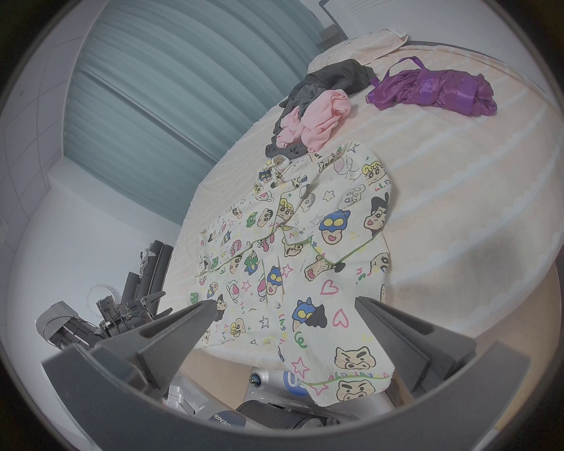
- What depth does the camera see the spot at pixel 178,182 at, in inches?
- The spot at pixel 178,182 is at a depth of 69.4 inches.
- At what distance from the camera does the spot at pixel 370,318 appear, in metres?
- From the lens, the spot at pixel 370,318 is about 0.068 metres away.
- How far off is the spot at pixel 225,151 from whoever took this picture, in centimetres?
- The spot at pixel 225,151 has a depth from the camera of 156.0 centimetres.
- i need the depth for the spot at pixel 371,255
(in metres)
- From the viewpoint of this photo, the spot at pixel 371,255 is 0.174 metres away.
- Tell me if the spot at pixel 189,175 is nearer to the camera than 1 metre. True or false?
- False
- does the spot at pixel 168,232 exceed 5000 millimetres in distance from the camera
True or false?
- False
